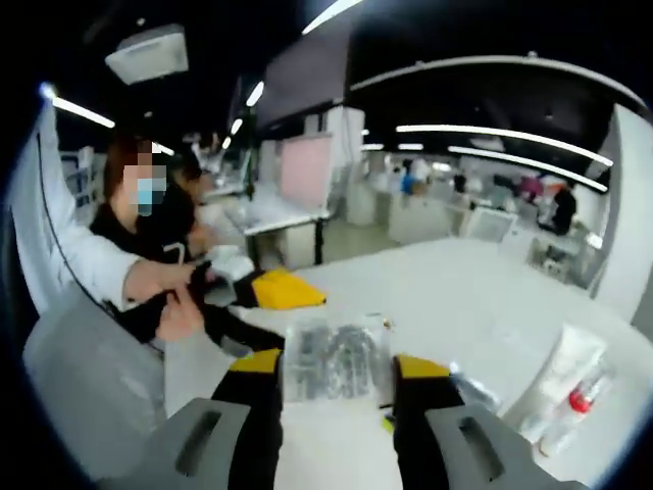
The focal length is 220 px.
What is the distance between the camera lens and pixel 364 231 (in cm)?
338.8

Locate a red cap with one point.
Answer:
[579,402]

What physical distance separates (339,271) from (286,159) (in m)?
0.499

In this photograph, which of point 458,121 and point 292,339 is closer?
point 292,339

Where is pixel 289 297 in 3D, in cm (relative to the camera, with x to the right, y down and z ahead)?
(-3.4, 2.9, 14.5)

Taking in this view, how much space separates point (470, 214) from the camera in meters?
2.171

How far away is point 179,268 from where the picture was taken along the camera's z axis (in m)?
0.182

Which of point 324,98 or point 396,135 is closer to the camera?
point 324,98

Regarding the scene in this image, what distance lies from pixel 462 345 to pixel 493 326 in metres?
0.120

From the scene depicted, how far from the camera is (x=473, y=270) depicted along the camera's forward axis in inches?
25.42

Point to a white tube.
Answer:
[567,370]

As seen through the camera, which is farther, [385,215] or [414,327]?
[385,215]

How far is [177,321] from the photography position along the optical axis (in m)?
0.157

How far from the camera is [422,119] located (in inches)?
158.79

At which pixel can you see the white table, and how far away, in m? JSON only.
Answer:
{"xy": [480, 296], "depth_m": 0.487}

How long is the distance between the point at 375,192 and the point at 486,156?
9.978ft

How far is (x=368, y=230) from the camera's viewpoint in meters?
3.447

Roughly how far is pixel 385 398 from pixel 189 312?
18.2cm

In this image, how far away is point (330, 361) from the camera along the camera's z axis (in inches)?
4.37

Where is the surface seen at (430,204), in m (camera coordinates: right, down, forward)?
(1.109, -0.617, 2.434)
